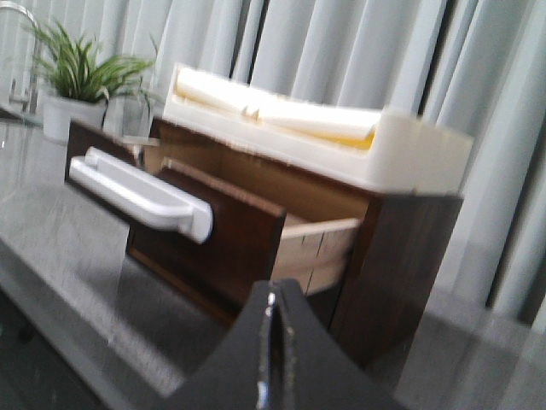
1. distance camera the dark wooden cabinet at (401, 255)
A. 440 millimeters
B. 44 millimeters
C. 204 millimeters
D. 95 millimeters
A. 440 millimeters
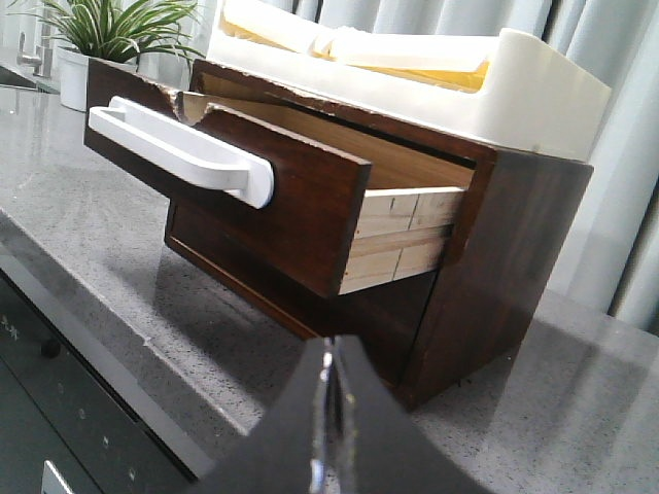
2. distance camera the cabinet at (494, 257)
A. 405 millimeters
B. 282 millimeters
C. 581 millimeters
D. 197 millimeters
A. 405 millimeters
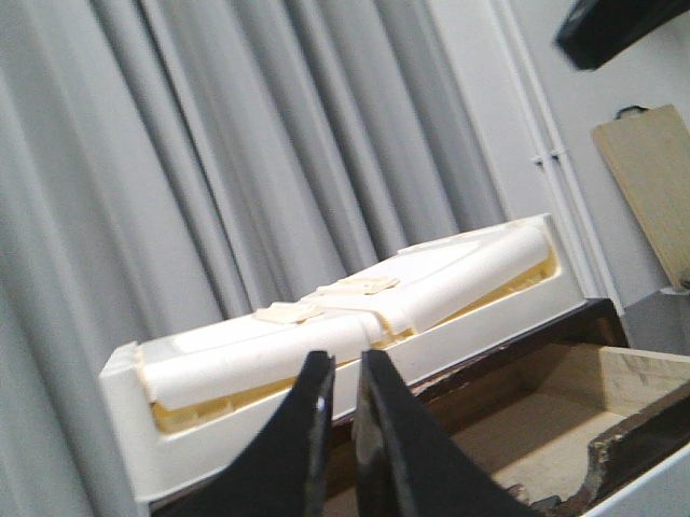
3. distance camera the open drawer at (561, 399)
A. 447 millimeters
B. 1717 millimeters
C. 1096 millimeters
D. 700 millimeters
A. 447 millimeters
